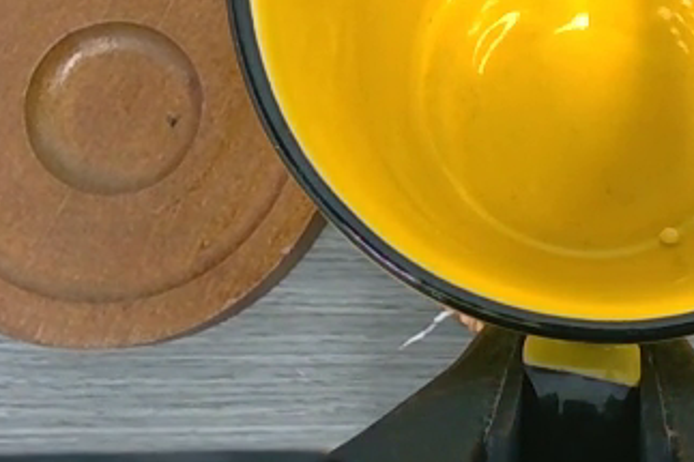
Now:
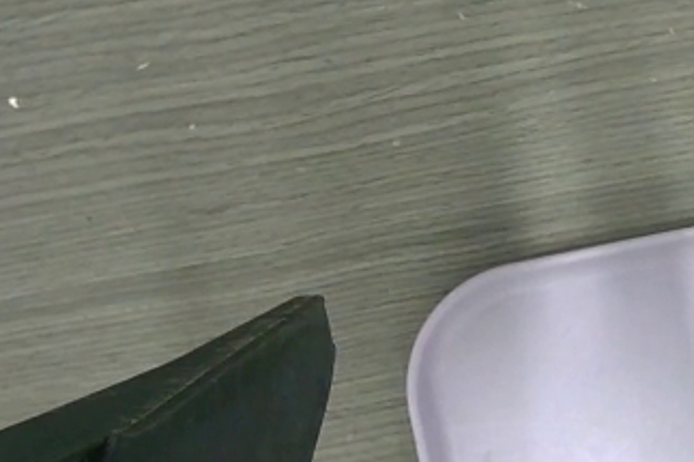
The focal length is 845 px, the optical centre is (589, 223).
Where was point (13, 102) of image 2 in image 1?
out of view
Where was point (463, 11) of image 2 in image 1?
out of view
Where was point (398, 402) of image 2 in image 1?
out of view
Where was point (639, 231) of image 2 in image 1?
out of view
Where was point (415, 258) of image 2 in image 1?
out of view
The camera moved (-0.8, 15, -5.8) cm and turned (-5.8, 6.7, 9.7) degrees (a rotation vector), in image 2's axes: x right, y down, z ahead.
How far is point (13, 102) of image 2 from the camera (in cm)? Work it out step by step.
In image 1: out of view, so can't triangulate
Depth ≈ 23.5 cm
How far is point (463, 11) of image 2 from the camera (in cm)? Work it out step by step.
In image 1: out of view, so can't triangulate
Depth ≈ 25.2 cm
